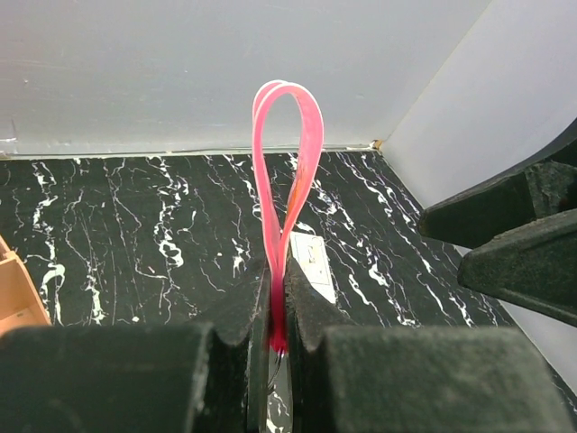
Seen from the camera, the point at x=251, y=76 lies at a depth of 56cm.
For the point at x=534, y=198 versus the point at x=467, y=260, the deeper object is the point at x=534, y=198.
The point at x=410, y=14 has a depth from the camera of 61cm.
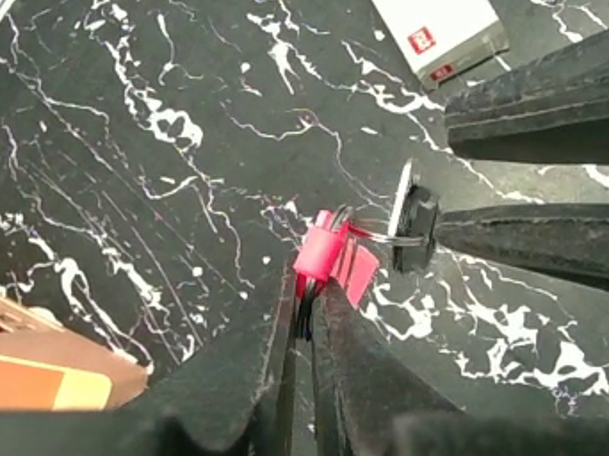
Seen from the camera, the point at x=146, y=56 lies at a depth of 48cm.
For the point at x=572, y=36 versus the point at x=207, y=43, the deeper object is the point at x=207, y=43.
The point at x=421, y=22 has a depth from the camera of 38cm.
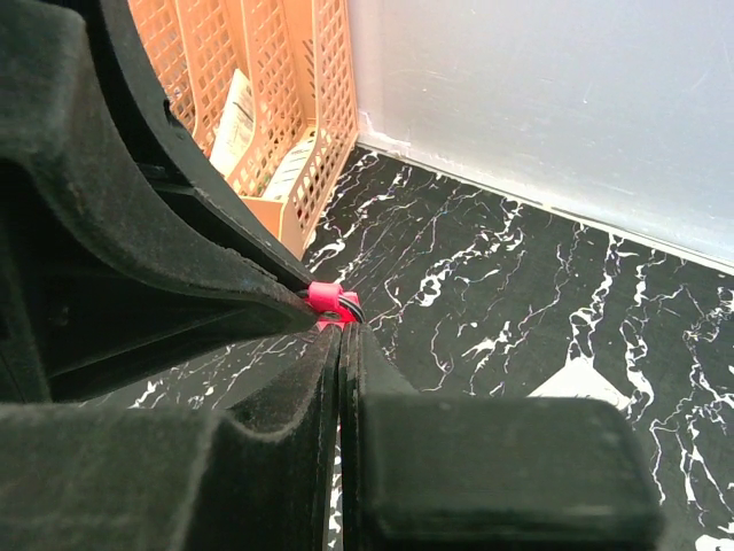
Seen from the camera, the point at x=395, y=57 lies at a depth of 57cm.
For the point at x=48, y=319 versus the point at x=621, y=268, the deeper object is the point at x=621, y=268.
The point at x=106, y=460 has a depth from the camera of 3cm.
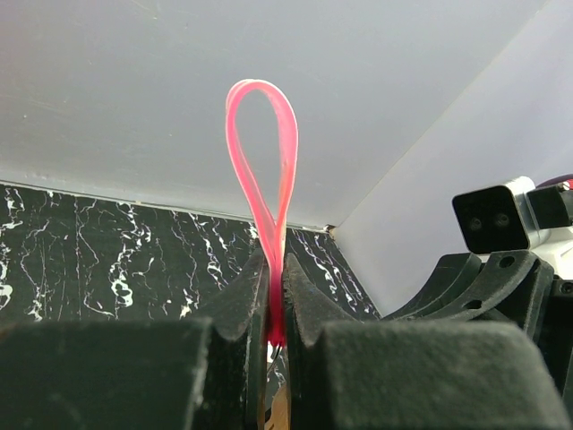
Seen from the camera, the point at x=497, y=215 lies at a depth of 20cm.
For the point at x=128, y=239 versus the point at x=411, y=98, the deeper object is the point at x=411, y=98.
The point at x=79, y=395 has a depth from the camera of 3cm.
